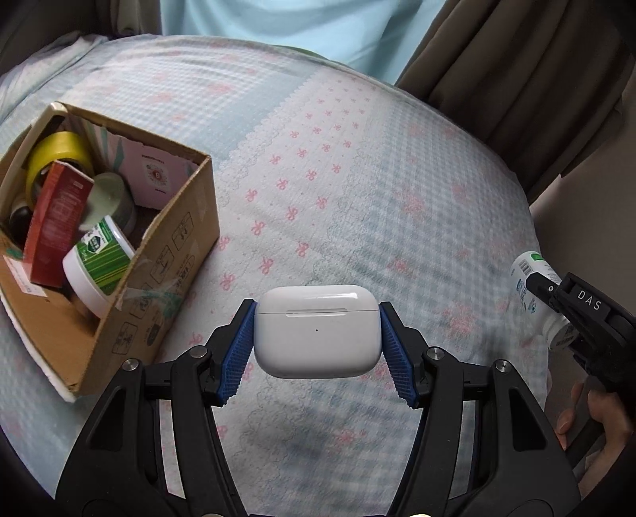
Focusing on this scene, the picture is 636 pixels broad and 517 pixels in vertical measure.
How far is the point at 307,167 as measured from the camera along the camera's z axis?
292mm

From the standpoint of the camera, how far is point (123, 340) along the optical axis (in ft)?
0.348

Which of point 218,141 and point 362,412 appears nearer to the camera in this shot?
point 362,412

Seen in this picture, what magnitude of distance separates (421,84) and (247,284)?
2.360 ft

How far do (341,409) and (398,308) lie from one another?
0.378 ft

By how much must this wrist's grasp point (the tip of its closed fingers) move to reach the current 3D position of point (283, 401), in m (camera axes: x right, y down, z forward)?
(-0.029, 0.082, 0.044)

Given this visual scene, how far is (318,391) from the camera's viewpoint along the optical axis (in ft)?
0.605

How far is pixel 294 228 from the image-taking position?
0.824ft

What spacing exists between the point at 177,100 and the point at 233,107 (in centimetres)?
11.2

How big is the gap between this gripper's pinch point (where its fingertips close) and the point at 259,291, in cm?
10.0

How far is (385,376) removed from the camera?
0.655ft

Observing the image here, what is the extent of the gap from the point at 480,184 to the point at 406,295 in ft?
1.042

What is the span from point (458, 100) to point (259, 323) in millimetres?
769

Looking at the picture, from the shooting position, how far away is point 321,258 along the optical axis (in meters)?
0.243

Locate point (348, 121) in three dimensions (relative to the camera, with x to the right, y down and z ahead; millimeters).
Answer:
(50, -229, 361)

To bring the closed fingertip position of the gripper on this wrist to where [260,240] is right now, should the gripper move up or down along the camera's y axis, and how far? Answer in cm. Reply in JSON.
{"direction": "up", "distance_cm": 5.2}

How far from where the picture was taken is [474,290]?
27.1 centimetres

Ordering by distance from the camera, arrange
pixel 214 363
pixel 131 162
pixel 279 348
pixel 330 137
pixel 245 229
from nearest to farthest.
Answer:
pixel 214 363, pixel 279 348, pixel 131 162, pixel 245 229, pixel 330 137

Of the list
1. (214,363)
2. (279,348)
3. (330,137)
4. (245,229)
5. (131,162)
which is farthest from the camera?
(330,137)

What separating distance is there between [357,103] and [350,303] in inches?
17.02

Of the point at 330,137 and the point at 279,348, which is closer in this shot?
the point at 279,348

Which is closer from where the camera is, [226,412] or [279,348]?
[279,348]

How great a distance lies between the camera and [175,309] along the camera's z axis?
179 mm

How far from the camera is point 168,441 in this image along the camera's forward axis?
0.132 m

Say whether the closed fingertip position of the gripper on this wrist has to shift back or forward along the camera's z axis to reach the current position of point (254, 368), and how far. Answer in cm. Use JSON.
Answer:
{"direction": "forward", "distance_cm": 5.1}

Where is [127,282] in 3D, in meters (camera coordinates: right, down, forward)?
(-0.100, 0.013, 0.099)

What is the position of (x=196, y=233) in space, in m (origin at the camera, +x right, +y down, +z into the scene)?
(-0.093, -0.019, 0.169)
